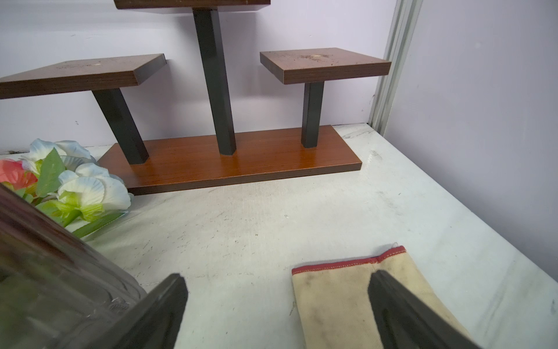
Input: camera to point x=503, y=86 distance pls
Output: 246 millimeters
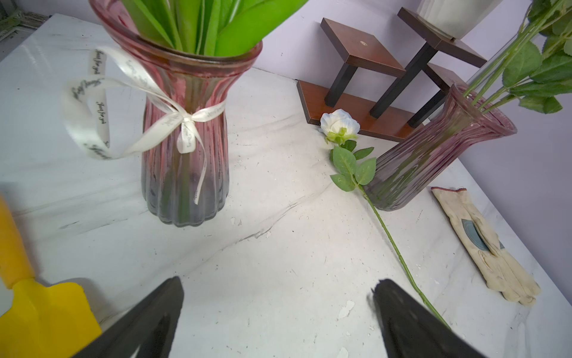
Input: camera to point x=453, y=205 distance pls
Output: 493 millimeters
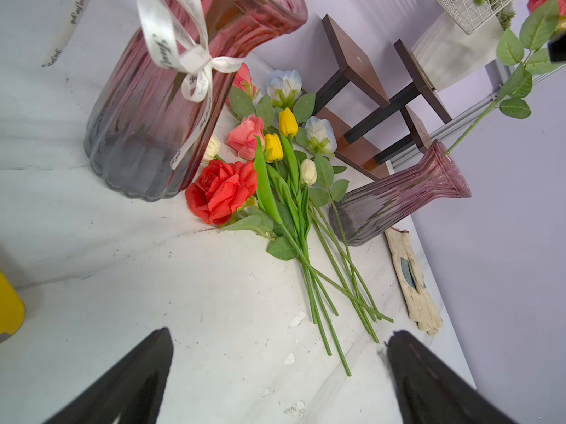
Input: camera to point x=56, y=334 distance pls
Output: 175 millimeters
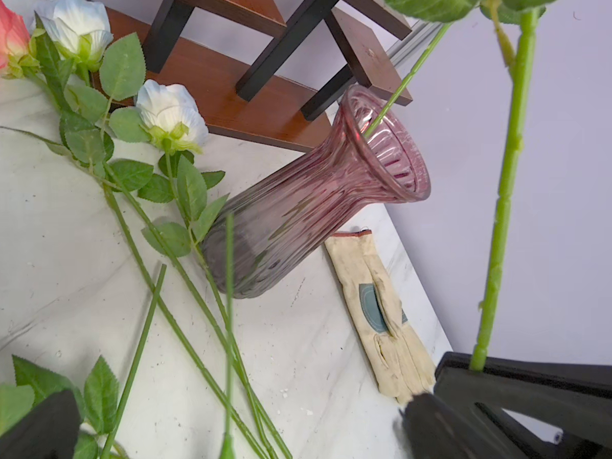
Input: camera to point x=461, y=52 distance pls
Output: 691 millimeters
